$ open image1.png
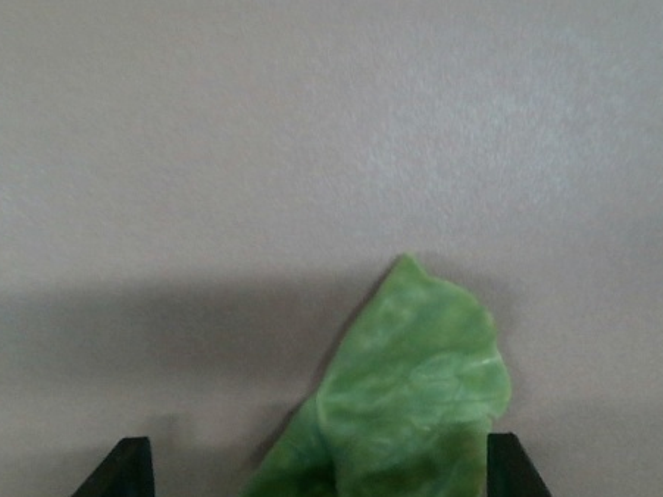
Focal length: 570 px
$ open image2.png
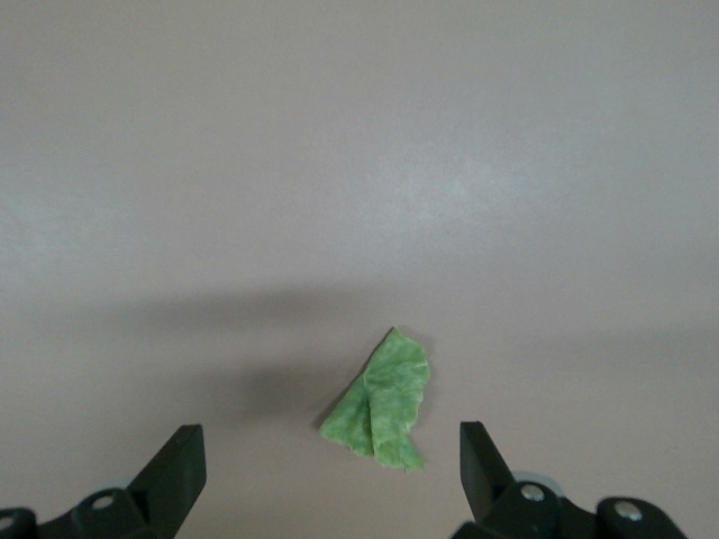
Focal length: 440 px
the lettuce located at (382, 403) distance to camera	36.1 cm
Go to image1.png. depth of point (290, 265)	17.0 cm
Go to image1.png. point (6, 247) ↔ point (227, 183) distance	7.0 cm
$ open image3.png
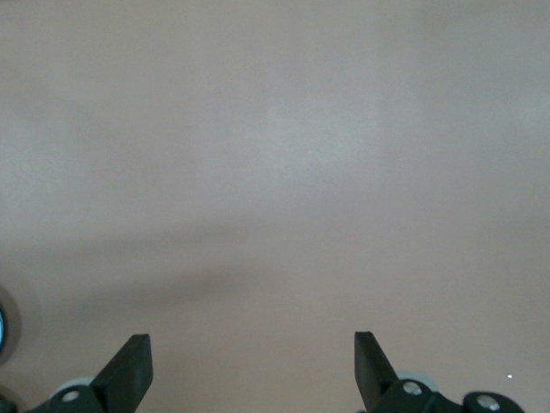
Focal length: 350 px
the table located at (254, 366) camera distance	63.6 cm
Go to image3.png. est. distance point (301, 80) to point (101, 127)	35.2 cm
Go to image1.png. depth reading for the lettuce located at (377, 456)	15.6 cm
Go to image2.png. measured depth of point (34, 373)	37.3 cm
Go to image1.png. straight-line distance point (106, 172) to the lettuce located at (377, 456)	11.4 cm
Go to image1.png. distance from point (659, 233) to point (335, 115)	10.1 cm
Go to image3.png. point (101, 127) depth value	58.9 cm
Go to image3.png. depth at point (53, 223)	59.7 cm
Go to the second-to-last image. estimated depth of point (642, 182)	35.7 cm
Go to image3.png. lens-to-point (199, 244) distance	61.3 cm
